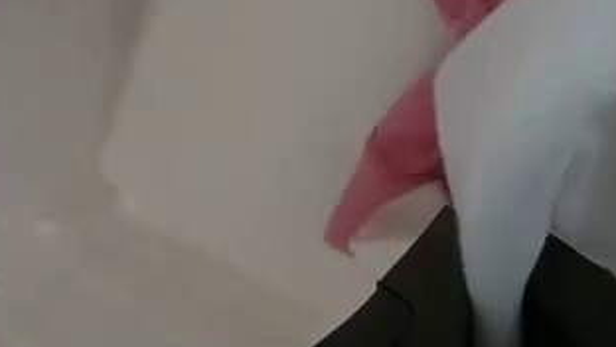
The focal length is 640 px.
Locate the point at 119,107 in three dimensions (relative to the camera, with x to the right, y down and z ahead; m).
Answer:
(-0.066, -0.024, 0.244)

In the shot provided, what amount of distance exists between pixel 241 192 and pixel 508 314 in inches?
6.81

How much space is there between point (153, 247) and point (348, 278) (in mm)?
75

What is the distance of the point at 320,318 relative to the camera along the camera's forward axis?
9.83 inches

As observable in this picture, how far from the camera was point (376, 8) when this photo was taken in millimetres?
199

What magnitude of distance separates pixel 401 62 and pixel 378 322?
148 mm

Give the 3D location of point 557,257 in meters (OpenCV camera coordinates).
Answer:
(0.032, 0.011, 0.078)

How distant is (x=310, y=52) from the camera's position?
0.213 metres

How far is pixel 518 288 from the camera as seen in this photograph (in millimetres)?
76

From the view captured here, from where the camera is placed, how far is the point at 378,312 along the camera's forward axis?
0.068 m

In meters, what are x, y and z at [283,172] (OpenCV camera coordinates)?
(-0.008, -0.001, 0.234)

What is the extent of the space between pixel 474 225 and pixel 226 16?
0.492 ft

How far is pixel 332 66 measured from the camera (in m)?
0.212

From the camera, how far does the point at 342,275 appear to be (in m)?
0.242

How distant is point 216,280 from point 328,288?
0.139 ft

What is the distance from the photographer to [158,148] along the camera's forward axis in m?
0.246

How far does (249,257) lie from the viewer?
0.250m
